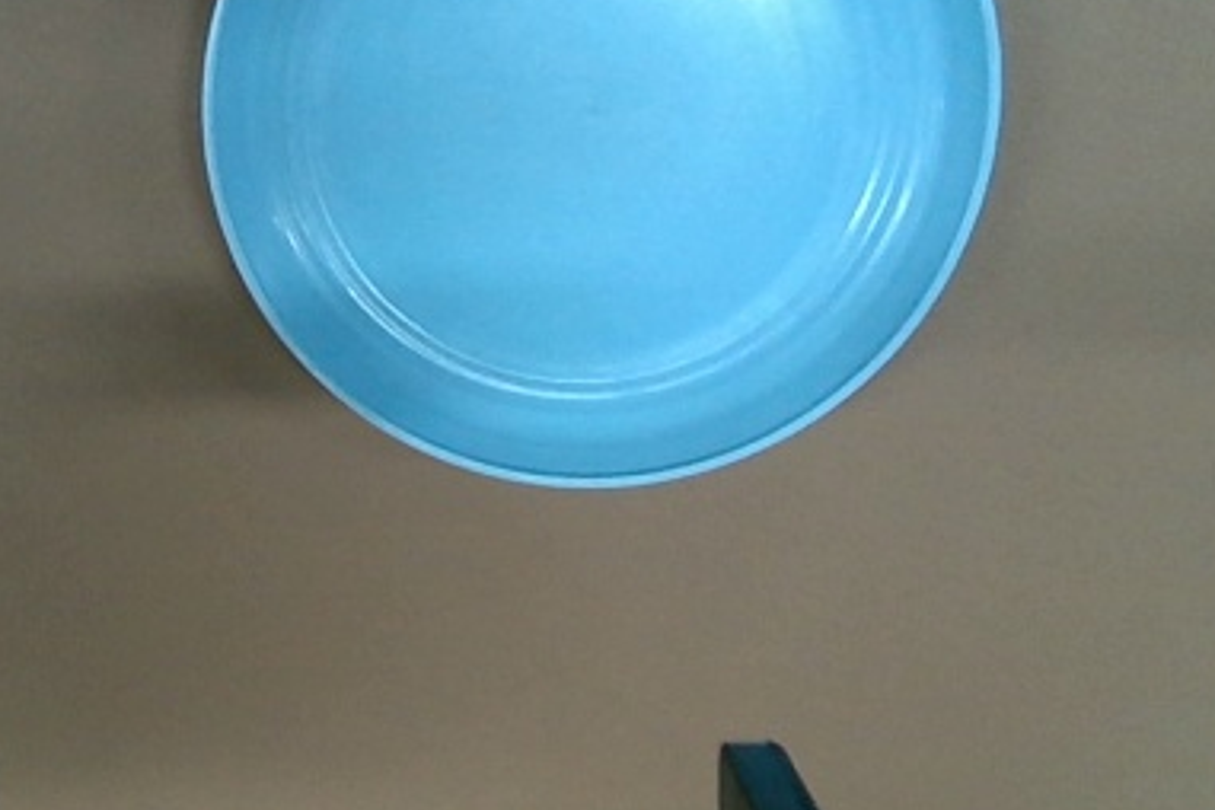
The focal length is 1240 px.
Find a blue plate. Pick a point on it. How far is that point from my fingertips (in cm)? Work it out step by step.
Where the fingertips would meet: pixel (359, 763), depth ≈ 16.4 cm
Blue plate: pixel (601, 90), depth ≈ 32.3 cm
Ahead = object depth − fingertip depth = 32.3 − 16.4 = 15.9 cm
Right of the fingertips ≈ 5.3 cm
Down from the fingertips ≈ -11.8 cm
Total distance = √(ahead² + right² + down²) = √(15.9² + 5.3² + (-11.8)²) = 20.5 cm
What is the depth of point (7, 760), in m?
0.41
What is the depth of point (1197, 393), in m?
0.35
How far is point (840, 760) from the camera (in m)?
0.40
